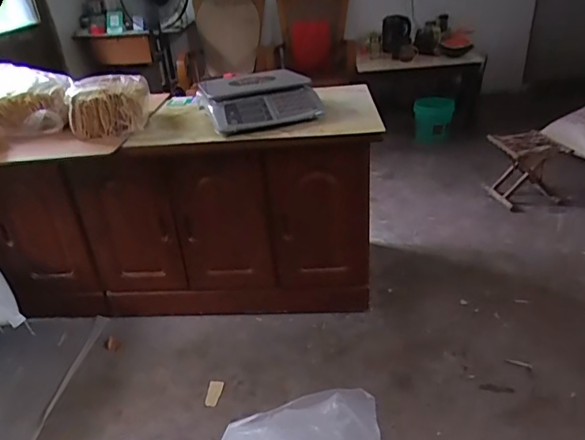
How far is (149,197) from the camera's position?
149.9 centimetres

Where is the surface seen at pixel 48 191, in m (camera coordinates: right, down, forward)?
(-0.794, -0.094, 1.513)

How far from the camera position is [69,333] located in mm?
1696

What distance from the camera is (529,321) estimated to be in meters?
1.597

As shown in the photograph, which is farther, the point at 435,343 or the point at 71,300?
the point at 71,300

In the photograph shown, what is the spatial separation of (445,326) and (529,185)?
1.025 meters

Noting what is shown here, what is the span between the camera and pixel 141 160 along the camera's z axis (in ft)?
4.632

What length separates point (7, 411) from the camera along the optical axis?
1405mm

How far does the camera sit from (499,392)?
136.5 centimetres

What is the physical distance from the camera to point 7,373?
58.57 inches

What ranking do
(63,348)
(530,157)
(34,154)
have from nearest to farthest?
(34,154)
(63,348)
(530,157)

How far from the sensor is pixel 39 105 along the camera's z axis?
151.6 centimetres

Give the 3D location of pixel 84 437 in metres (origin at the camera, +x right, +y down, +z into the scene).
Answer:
(-0.559, 0.584, 1.251)

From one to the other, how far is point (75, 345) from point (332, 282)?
0.952 m

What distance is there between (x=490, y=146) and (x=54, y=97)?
1.797m

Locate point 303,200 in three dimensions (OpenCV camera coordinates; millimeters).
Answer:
(36, -66, 1586)

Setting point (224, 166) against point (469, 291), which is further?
point (469, 291)

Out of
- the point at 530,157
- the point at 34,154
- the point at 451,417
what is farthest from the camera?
the point at 530,157

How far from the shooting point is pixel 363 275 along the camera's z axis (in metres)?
1.642

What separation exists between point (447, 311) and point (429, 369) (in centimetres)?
28.8

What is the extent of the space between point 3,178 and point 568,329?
6.316 feet

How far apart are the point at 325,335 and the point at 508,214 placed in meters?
1.152
